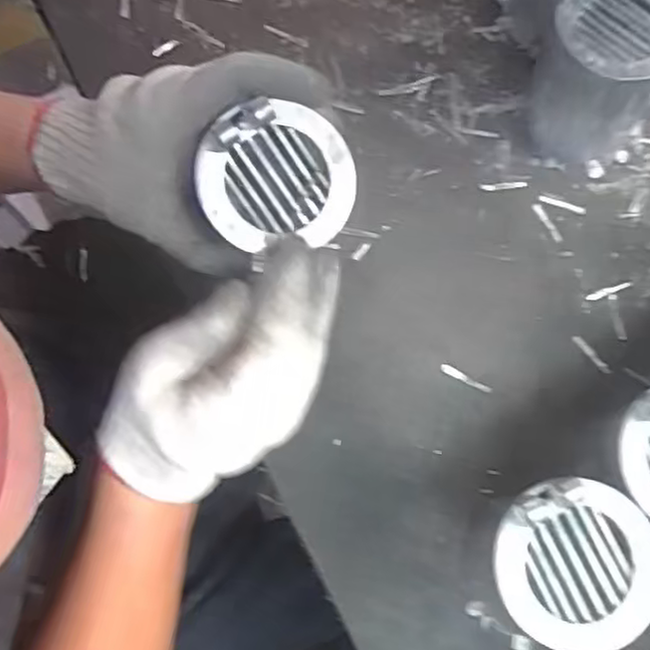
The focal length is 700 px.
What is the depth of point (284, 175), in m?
0.38
